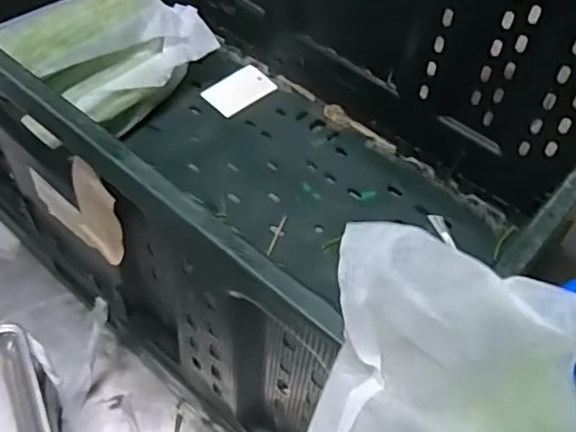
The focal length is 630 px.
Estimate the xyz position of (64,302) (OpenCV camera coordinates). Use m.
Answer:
(-0.227, 0.086, 0.626)

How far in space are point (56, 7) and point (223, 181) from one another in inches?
10.74

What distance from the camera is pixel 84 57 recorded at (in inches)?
26.76

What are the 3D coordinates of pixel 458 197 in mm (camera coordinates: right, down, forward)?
(190, -22, 711)

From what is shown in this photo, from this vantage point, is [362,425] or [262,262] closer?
[362,425]

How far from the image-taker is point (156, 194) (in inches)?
12.90

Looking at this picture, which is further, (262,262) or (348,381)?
(262,262)

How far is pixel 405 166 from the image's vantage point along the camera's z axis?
0.740m

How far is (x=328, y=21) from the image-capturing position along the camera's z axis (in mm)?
704

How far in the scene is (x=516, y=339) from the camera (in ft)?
0.603

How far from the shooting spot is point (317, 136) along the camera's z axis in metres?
0.754

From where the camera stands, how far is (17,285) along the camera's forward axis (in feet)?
2.059

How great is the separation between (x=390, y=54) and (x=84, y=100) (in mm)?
340

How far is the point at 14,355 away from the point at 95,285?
9.5 cm

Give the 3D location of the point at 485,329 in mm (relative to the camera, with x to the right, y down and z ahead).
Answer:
(58, 33, 189)

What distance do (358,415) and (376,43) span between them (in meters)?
0.539

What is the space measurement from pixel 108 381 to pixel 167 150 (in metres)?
0.280

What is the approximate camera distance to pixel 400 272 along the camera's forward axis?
0.204 meters

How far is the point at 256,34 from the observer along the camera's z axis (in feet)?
2.620

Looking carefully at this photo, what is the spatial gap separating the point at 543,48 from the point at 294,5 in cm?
29.2
